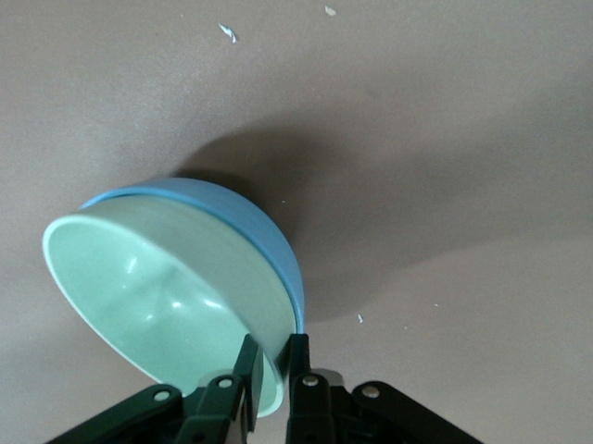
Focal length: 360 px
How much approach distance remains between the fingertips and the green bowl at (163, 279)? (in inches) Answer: 2.0 inches
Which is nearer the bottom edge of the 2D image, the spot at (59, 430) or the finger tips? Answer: the spot at (59, 430)
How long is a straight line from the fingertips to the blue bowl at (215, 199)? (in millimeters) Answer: 75 millimeters
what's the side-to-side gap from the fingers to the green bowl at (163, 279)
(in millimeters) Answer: 68 millimeters to the left
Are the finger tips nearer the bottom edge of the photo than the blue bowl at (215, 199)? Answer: yes
